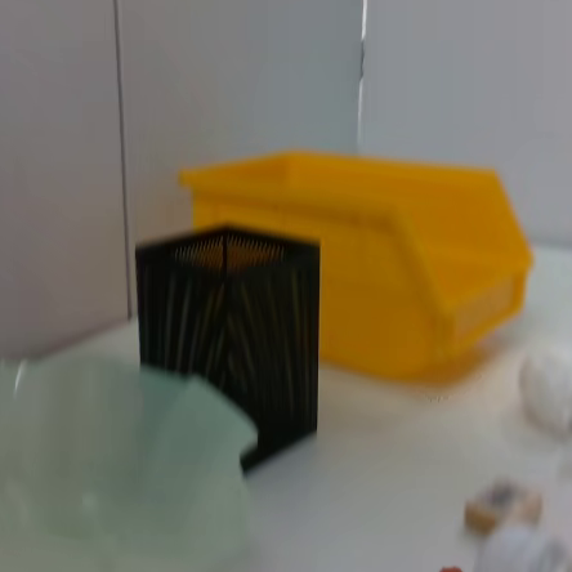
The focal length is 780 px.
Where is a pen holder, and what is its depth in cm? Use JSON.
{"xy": [228, 295], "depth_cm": 37.9}
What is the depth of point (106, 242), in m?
0.60
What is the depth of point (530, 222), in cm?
86.6
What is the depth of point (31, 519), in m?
0.37
